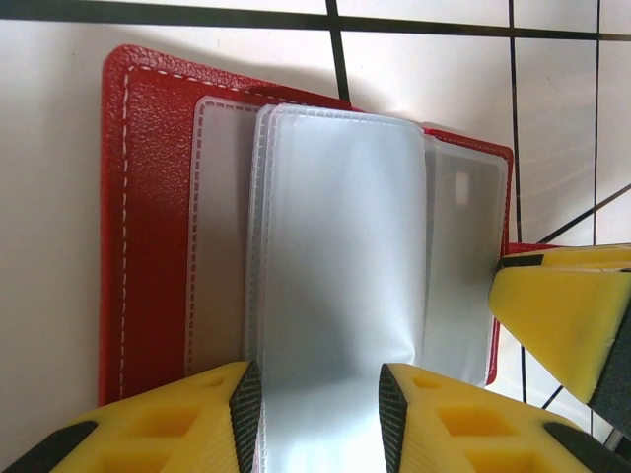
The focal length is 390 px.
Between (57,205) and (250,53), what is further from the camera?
(250,53)

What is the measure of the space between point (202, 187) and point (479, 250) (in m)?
0.11

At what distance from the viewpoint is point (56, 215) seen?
7.2 cm

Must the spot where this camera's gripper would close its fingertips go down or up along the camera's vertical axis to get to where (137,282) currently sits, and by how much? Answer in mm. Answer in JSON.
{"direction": "up", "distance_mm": 25}

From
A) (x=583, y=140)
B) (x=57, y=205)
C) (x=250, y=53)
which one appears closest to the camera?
(x=57, y=205)

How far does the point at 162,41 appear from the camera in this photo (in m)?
0.08

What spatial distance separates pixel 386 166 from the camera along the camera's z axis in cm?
10.5

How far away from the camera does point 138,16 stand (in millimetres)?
77

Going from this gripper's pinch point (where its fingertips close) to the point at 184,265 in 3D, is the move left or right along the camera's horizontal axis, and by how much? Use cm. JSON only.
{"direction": "left", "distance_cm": 2.9}

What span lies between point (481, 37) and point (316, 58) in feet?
0.28

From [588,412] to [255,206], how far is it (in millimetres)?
308

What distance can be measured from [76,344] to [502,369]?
182 millimetres

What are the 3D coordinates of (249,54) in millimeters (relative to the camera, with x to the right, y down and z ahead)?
(-15, -44, 92)

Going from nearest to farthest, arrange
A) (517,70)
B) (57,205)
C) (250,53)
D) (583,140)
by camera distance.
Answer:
(57,205), (250,53), (517,70), (583,140)

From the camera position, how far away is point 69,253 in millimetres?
74

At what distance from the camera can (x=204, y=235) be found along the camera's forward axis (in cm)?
8.6

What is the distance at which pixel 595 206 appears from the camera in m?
0.24

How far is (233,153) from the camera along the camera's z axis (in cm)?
8.8

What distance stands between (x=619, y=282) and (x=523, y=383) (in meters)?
0.13

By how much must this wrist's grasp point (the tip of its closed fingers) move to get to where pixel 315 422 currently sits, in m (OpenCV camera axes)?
(-0.001, 0.015, 0.010)

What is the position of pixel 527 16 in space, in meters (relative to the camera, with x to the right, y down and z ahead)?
(0.094, -0.098, 0.169)

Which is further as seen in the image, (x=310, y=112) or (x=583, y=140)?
(x=583, y=140)

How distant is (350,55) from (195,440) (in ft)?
0.33

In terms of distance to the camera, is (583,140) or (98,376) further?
(583,140)

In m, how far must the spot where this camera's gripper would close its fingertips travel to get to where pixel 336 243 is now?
0.03

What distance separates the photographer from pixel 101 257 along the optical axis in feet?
0.25

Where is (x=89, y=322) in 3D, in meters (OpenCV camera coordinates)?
(-0.045, 0.017, 0.077)
